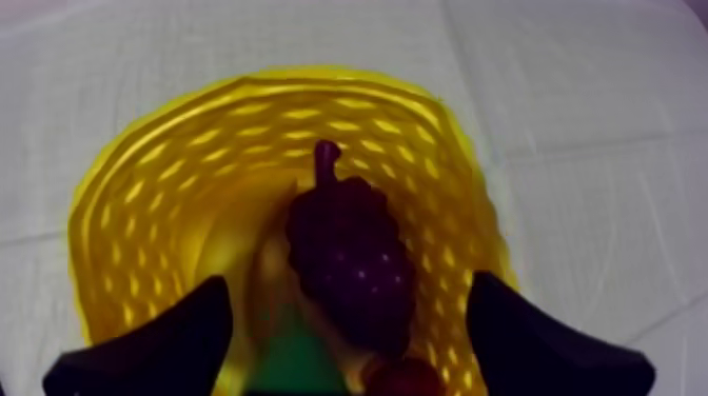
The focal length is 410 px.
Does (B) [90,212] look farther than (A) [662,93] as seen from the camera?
No

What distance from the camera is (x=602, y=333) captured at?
27.8 centimetres

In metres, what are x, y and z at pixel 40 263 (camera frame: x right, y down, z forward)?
(-0.232, 0.046, 0.222)

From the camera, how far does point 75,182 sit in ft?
0.79

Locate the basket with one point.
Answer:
(179, 179)

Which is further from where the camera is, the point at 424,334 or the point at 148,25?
the point at 148,25

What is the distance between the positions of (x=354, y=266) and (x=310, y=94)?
0.09 m

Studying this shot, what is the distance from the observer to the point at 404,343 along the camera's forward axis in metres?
0.22

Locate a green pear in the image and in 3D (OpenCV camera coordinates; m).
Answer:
(289,362), at (-0.046, 0.098, 0.231)

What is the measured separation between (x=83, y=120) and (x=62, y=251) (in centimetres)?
9.8

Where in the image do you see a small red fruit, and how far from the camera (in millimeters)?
(406, 375), 215 millimeters

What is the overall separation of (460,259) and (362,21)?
20.4 cm

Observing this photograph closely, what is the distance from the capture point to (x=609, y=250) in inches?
11.63

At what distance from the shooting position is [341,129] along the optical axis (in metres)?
0.22

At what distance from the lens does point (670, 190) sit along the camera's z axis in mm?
325

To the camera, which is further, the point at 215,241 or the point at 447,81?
the point at 447,81

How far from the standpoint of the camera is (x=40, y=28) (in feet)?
0.84

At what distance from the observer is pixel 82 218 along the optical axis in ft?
0.46

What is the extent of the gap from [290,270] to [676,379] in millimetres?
368

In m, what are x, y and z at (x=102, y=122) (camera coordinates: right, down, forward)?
(-0.193, -0.057, 0.252)
